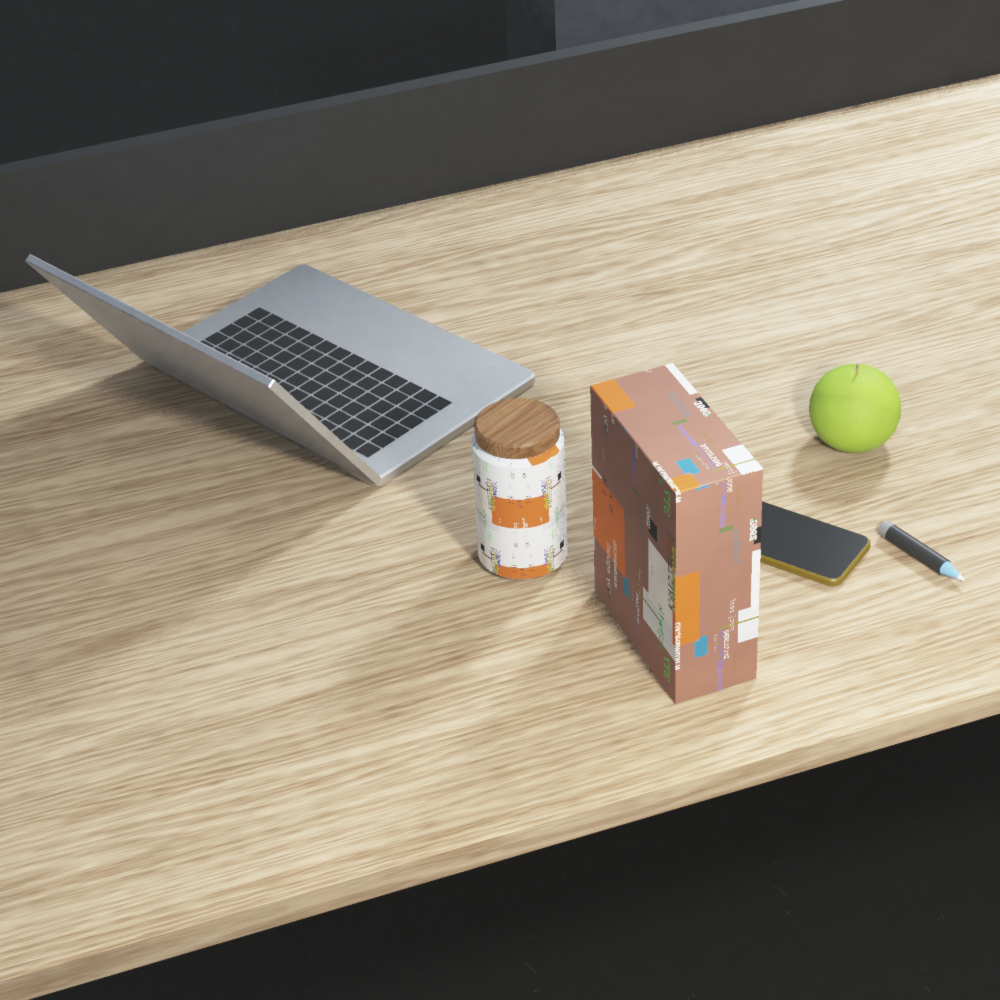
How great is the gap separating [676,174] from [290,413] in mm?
705

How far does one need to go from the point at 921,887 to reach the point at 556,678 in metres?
0.801

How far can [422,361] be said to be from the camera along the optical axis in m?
2.272

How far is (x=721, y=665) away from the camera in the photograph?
6.178 ft

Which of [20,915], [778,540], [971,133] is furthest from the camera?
[971,133]

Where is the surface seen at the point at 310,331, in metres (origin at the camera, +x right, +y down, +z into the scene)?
(-0.186, -0.165, 2.322)

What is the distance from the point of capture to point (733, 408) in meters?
2.209

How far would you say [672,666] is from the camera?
6.134ft

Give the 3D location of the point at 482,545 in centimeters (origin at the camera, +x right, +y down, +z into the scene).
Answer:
(-1.5, 3.9, 201.6)

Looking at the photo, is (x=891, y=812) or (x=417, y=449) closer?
(x=417, y=449)

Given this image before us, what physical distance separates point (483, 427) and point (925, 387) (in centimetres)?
49.5

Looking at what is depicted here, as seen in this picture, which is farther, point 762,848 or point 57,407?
point 762,848

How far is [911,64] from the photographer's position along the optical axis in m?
2.663

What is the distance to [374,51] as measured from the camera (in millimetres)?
4190

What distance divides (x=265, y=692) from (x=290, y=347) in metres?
0.486

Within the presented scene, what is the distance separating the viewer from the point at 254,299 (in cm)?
237.3

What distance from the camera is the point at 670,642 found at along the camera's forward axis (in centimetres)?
185.9
